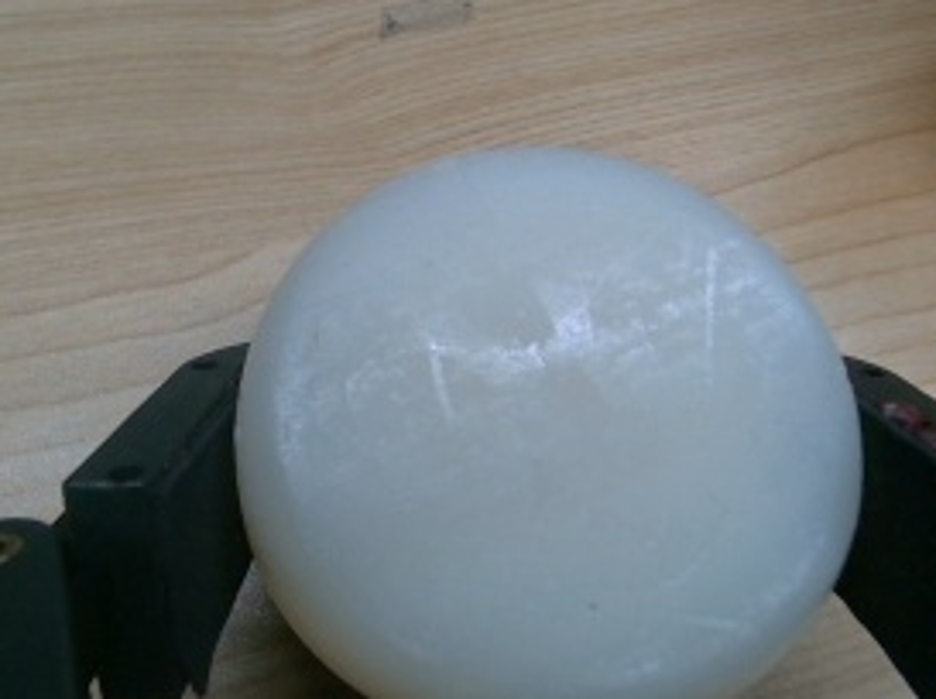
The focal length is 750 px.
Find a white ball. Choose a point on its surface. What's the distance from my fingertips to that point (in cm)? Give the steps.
Where the fingertips would meet: at (516, 399), depth ≈ 11.4 cm
White ball: at (550, 443), depth ≈ 7.0 cm
Ahead = object depth - fingertip depth = 7.0 - 11.4 = -4.4 cm
Right of the fingertips ≈ 0.0 cm
Down from the fingertips ≈ 0.1 cm
Distance = √(ahead² + right² + down²) = √((-4.4)² + 0.0² + 0.1²) = 4.4 cm
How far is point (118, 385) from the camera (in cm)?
12.2
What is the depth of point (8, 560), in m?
0.062
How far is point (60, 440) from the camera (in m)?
0.118
